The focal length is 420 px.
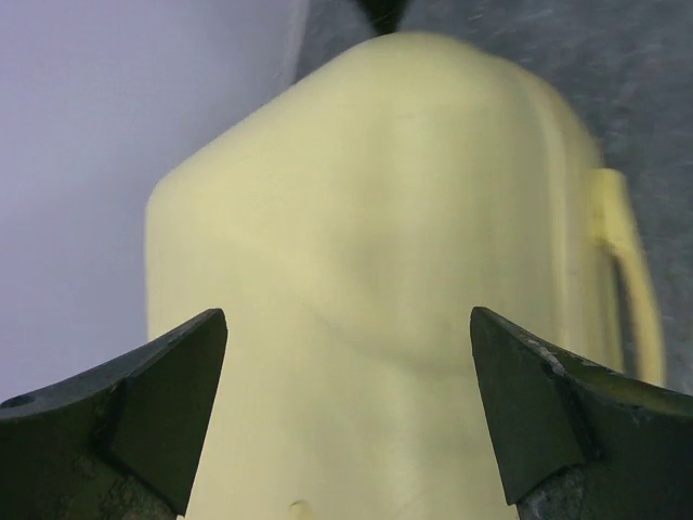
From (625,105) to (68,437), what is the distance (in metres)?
0.39

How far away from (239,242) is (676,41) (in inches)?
13.48

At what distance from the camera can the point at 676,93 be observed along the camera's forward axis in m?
0.30

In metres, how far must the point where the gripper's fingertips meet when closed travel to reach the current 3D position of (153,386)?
0.07

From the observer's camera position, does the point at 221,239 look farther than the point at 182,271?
No

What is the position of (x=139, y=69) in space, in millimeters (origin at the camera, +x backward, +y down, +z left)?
(-517, -234, 265)

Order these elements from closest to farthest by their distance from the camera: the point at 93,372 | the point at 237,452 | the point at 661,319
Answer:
the point at 93,372, the point at 237,452, the point at 661,319

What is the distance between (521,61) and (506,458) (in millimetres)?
372

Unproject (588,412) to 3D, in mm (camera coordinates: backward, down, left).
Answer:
(-74, 27, -41)

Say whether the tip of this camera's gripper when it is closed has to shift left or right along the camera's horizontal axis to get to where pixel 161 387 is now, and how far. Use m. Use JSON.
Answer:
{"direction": "left", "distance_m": 0.041}

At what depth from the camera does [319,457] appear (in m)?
0.23

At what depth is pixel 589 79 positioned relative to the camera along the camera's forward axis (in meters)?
0.34

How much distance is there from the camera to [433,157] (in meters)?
0.22

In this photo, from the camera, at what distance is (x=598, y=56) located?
0.34 m

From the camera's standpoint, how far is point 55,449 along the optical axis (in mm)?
62

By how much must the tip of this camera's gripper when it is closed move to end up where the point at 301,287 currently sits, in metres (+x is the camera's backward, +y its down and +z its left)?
(-0.106, -0.002, 0.029)

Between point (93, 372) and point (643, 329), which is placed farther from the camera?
point (643, 329)

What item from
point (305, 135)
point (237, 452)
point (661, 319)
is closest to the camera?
point (305, 135)

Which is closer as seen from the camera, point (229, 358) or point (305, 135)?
point (305, 135)

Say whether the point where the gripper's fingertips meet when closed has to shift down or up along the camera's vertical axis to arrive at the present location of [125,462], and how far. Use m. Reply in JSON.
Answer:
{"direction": "down", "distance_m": 0.020}

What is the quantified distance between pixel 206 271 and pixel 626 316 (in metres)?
0.32

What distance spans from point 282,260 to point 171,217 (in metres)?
0.15

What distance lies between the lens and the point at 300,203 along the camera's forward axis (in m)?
0.26

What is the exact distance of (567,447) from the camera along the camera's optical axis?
0.08 m

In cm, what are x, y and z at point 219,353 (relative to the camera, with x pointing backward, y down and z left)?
(-13.7, 3.1, 4.4)

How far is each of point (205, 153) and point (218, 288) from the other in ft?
0.38

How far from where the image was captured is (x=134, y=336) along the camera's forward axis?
62.6cm
